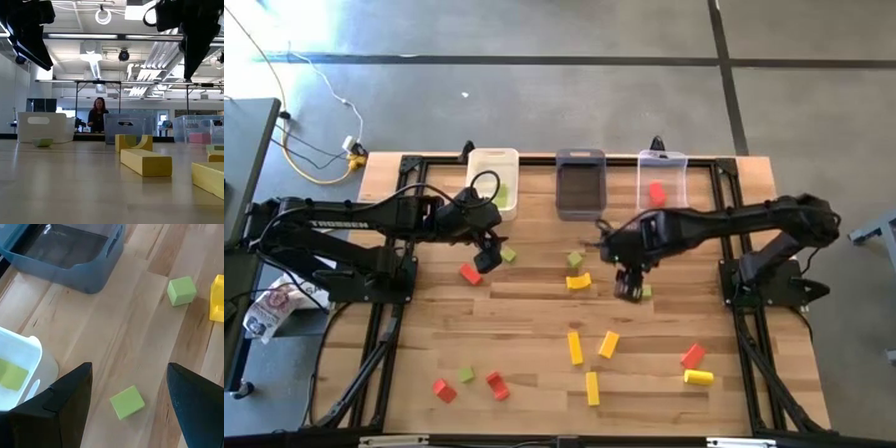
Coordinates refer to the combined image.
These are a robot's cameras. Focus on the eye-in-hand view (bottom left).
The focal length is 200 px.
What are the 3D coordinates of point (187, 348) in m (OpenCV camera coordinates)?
(0.108, 0.017, 0.286)

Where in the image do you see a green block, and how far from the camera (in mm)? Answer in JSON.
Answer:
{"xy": [0, 371], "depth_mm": 278}

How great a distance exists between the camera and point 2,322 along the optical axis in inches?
12.93

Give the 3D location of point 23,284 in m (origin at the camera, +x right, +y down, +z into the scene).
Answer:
(-0.153, -0.090, 0.352)

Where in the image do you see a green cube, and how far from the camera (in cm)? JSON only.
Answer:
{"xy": [126, 402], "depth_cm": 25.1}

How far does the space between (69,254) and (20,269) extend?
0.091 metres

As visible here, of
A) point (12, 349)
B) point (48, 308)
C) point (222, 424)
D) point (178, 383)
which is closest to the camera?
point (222, 424)

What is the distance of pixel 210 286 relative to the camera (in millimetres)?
318

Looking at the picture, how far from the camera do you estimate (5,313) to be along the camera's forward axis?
0.333 meters

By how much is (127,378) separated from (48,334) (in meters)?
0.137

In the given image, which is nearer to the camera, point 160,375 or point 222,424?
point 222,424

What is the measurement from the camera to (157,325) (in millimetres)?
302

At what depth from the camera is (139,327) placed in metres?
0.304

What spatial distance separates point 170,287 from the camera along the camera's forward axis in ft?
0.980

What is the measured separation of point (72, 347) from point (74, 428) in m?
0.237

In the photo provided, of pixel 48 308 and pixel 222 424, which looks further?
pixel 48 308

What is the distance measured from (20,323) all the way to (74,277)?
4.56 inches

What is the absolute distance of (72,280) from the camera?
1.006 ft

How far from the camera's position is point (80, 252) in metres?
0.365
